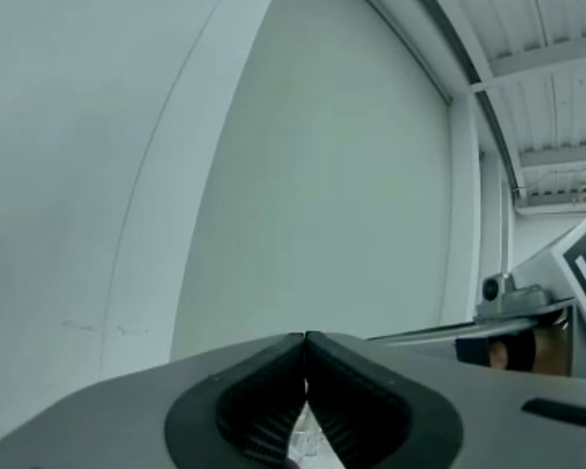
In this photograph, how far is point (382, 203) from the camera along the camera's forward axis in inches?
34.82

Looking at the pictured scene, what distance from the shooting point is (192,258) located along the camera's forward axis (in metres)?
0.48

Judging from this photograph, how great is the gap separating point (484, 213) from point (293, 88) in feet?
7.53

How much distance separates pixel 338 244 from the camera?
73.4 centimetres

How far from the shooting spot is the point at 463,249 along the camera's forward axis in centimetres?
129.8

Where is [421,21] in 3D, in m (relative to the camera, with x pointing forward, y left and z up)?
(0.980, -0.700, 1.180)

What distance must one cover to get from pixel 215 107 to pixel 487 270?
249.7 cm

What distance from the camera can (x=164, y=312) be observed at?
0.32 m

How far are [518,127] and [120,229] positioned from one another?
10.480 feet

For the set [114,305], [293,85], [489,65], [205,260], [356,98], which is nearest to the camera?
[114,305]

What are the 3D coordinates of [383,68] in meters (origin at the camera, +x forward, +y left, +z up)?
(0.938, -0.409, 0.757)

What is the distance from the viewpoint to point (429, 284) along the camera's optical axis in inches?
45.89

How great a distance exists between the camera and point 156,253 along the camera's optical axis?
311 millimetres

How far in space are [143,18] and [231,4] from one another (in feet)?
0.58

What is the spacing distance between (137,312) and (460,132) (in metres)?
1.96

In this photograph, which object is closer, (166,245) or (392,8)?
(166,245)

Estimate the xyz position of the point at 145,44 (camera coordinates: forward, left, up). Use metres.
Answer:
(0.279, 0.226, 0.281)

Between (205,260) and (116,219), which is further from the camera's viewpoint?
(205,260)

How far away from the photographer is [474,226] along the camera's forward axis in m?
1.29

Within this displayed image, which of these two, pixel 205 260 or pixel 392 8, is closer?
pixel 205 260

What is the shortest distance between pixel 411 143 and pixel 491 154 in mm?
1777

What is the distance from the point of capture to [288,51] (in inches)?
24.38

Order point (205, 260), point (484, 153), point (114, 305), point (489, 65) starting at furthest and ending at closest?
point (484, 153) > point (489, 65) > point (205, 260) > point (114, 305)
